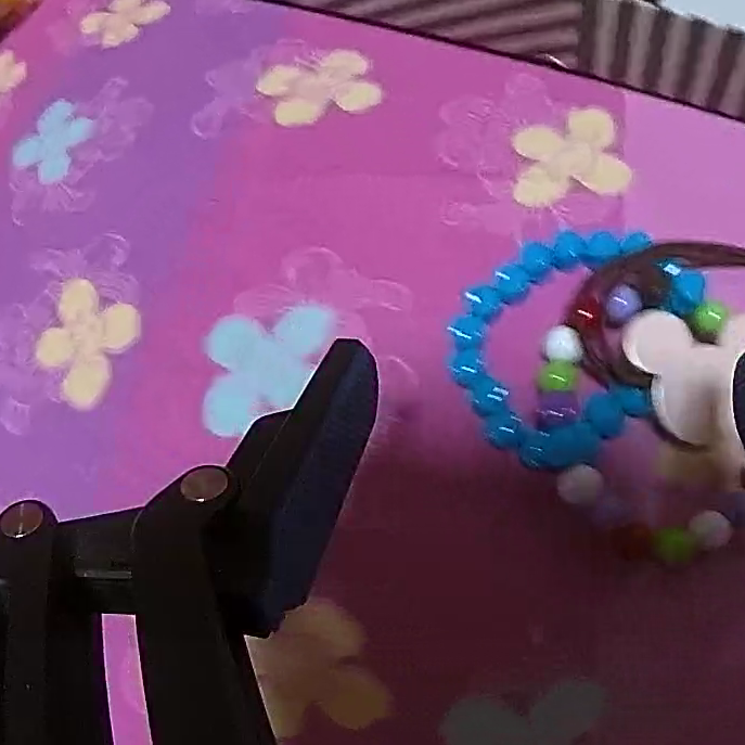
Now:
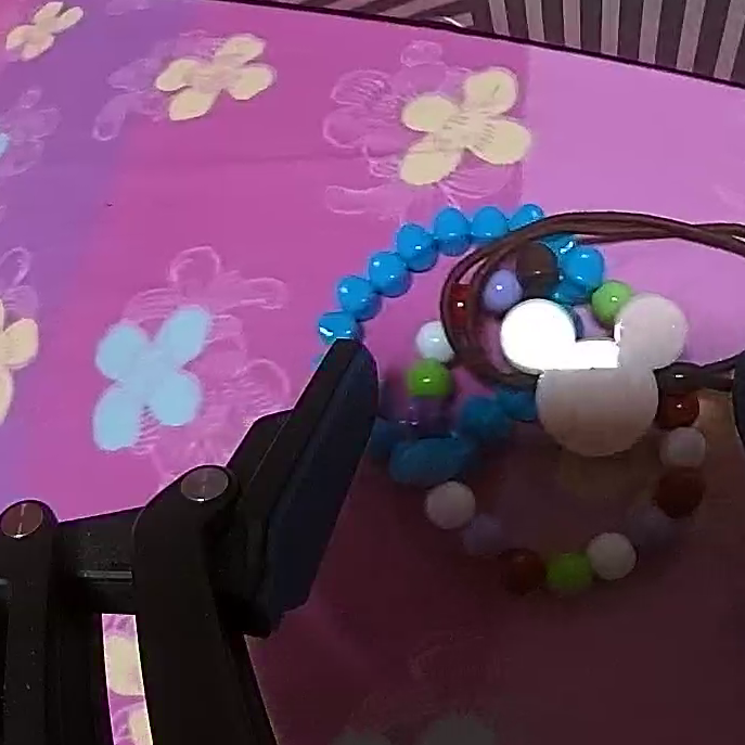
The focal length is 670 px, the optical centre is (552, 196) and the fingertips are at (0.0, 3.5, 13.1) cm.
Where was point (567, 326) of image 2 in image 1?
[685, 334]
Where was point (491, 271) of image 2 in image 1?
[613, 286]
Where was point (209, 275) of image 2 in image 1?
[329, 276]
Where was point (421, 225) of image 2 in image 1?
[543, 243]
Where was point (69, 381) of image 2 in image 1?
[175, 367]
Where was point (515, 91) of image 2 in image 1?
[614, 130]
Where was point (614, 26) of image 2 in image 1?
[704, 80]
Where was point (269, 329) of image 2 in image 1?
[395, 329]
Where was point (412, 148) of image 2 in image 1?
[524, 172]
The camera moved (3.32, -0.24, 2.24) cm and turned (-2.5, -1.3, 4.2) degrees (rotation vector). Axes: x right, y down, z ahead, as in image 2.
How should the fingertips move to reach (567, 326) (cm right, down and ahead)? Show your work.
Match in image 1: (685, 334)
Lens distortion: small
With the camera's turn undone = (685, 334) rotated by (2.5, 1.3, -4.2) degrees = (708, 294)
Disparity in x = 708 - 567 = 141 px
Pixels from centre = 708 - 552 = 156 px
Depth = (focal length * move right - pixels from centre * move ahead) / disparity = (670 * 3.32 - 156 * 2.24) / 141 = (2224.4 - 349.44) / 141 = 1874.96 / 141 = 13.3 cm
Right of the camera = (x - centre x) * depth / focal length = (567 - 552) * 13.3 / 670 = 0.3 cm
Down from the camera = (y - centre y) * depth / focal length = (326 - 196) * 13.3 / 670 = 2.6 cm
From the fingertips = (right, down, depth) - fingertips = (0.3, 2.6, 13.3) - (0.0, 3.5, 13.1) = (0.3, -0.9, 0.2) cm
If I closed now, would that point be between the fingertips? yes
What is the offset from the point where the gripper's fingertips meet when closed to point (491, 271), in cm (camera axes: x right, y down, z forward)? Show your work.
Match in image 1: (613, 286)
Lens distortion: small
With the camera's turn undone = (613, 286) rotated by (2.5, 1.3, -4.2) degrees = (633, 251)
Disparity in x = 633 - 491 = 142 px
Pixels from centre = 633 - 552 = 81 px
Depth = (focal length * move right - pixels from centre * move ahead) / disparity = (670 * 3.32 - 81 * 2.24) / 142 = (2224.4 - 181.44) / 142 = 2042.96 / 142 = 14.4 cm
Right of the camera = (x - centre x) * depth / focal length = (491 - 552) * 14.4 / 670 = -1.3 cm
Down from the camera = (y - centre y) * depth / focal length = (271 - 196) * 14.4 / 670 = 1.6 cm
From the fingertips = (right, down, depth) - fingertips = (-1.3, 1.6, 14.4) - (0.0, 3.5, 13.1) = (-1.3, -1.9, 1.3) cm
If I closed now, would that point be between the fingertips? no
